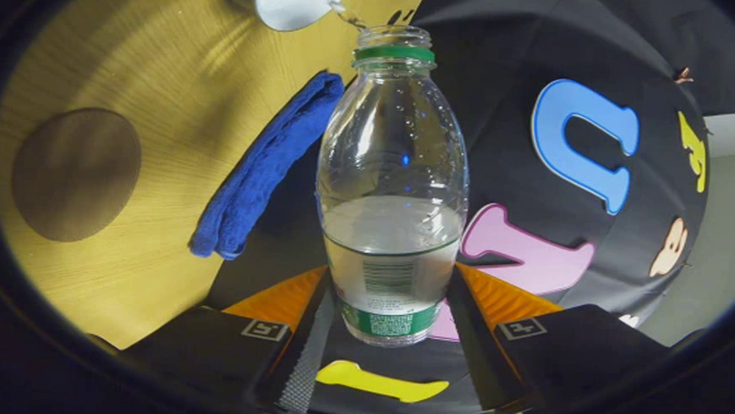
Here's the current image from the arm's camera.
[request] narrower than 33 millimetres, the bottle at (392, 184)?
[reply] No.
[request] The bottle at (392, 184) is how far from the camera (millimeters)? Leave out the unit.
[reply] 98
